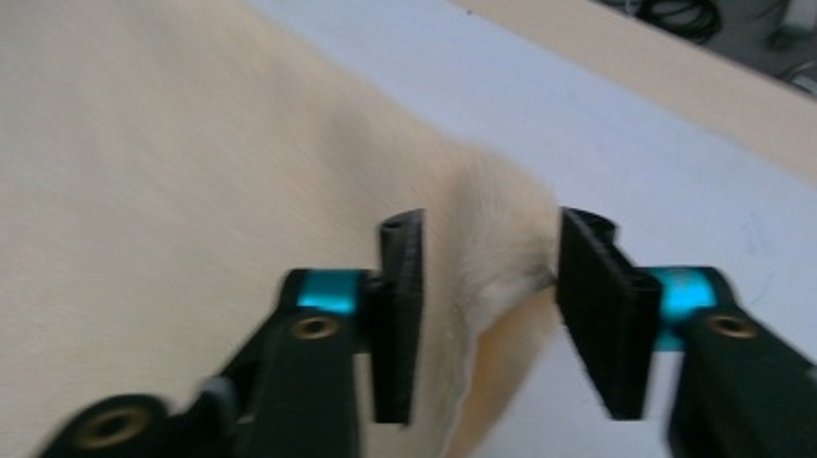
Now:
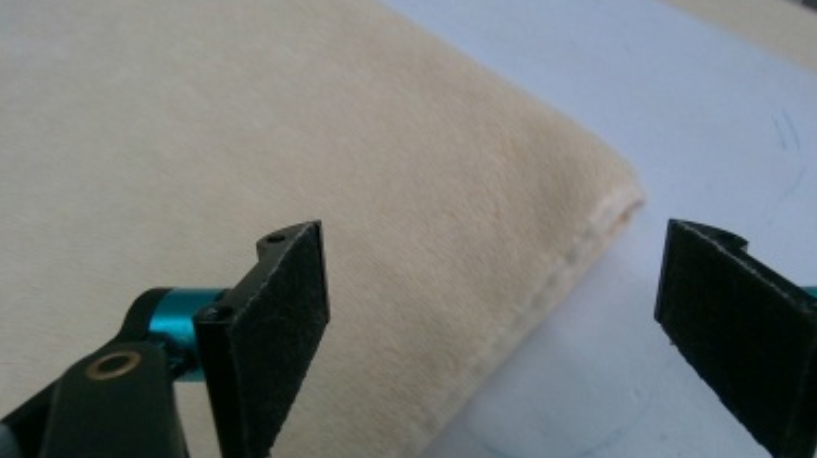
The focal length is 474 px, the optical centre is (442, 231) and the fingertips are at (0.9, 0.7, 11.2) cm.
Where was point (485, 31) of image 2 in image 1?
[465, 130]
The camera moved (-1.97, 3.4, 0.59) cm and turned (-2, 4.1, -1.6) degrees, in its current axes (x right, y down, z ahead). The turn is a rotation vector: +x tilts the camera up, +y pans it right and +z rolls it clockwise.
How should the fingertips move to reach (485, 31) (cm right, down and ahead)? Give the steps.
Same point in image 1: (465, 130)
Lens distortion: small
With the camera's turn undone = (465, 130) rotated by (2, -4.1, 1.6) degrees = (434, 113)
Parallax in y = 113 - 31 = 82 px
Pixels from centre = 113 - 231 = -118 px
Depth = (focal length * move down - pixels from centre * move ahead) / parallax = (474 * 3.4 - (-118) * 0.59) / 82 = (1611.6 - (-69.62)) / 82 = 1681.22 / 82 = 20.5 cm
Right of the camera = (x - centre x) * depth / focal length = (485 - 442) * 20.5 / 474 = 1.9 cm
Down from the camera = (y - centre y) * depth / focal length = (31 - 231) * 20.5 / 474 = -8.6 cm
From the fingertips = (right, down, depth) - fingertips = (1.9, -8.6, 20.5) - (0.9, 0.7, 11.2) = (1.0, -9.3, 9.3) cm
Between the fingers? no
